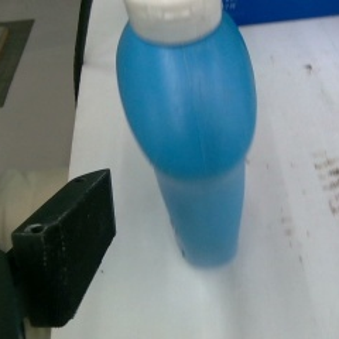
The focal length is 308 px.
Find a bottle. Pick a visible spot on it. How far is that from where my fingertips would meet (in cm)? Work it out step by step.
Where the fingertips would meet: pixel (225, 192), depth ≈ 11.2 cm
Bottle: pixel (192, 127), depth ≈ 10.2 cm
Ahead = object depth - fingertip depth = 10.2 - 11.2 = -1.0 cm
Right of the fingertips ≈ -1.2 cm
Down from the fingertips ≈ -2.2 cm
Straight-line distance = √(ahead² + right² + down²) = √((-1.0)² + (-1.2)² + (-2.2)²) = 2.7 cm
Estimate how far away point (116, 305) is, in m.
0.220
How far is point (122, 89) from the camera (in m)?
0.111
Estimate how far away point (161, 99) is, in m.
0.101
